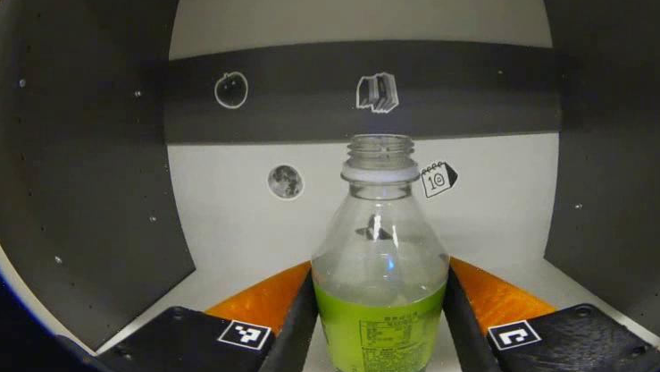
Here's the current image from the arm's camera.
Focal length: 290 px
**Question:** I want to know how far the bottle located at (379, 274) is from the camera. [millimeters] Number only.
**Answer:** 110

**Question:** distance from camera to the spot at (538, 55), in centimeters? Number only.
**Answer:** 22.7

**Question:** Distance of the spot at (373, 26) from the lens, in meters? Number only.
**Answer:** 0.241

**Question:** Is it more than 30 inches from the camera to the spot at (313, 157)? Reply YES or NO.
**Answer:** NO

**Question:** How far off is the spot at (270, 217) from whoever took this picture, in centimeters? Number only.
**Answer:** 31.5

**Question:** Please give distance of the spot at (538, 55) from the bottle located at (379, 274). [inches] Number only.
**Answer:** 12.2

